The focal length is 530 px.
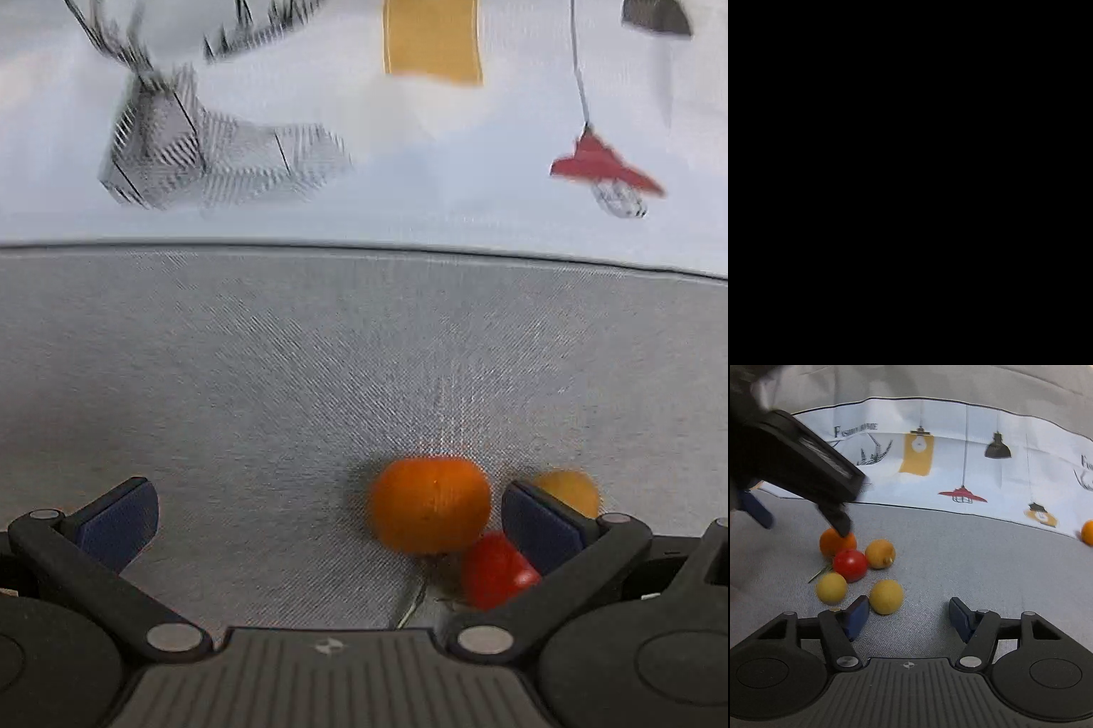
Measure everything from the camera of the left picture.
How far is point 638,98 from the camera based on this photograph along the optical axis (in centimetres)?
29.3

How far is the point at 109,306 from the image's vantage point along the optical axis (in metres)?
0.202

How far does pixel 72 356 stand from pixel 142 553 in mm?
85

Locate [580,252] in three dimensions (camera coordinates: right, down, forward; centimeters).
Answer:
(10.6, -5.4, 24.1)

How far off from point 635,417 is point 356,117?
20.4cm

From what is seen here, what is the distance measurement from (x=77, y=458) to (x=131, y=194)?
0.130 metres

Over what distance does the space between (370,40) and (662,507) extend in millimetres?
293

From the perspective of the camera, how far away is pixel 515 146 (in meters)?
0.268

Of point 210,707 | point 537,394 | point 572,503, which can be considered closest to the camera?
point 210,707

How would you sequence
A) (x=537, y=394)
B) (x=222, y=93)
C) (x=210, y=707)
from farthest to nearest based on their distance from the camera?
(x=222, y=93) > (x=537, y=394) > (x=210, y=707)

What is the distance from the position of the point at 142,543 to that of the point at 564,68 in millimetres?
347

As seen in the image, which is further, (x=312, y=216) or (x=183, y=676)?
(x=312, y=216)

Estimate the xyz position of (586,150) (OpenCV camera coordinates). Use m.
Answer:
(0.134, -0.126, 0.278)

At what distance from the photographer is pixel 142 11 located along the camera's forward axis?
0.821ft

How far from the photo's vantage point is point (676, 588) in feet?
0.219

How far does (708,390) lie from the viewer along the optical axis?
215mm

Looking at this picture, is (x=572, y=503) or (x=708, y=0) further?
(x=708, y=0)

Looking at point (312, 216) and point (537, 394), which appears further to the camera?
point (312, 216)

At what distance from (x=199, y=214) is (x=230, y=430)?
10.6 cm

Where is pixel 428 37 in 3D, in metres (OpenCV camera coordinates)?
(0.042, -0.198, 0.278)

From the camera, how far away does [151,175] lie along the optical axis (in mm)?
235

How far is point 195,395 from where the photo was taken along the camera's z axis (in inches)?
7.51

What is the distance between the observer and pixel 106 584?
69 mm
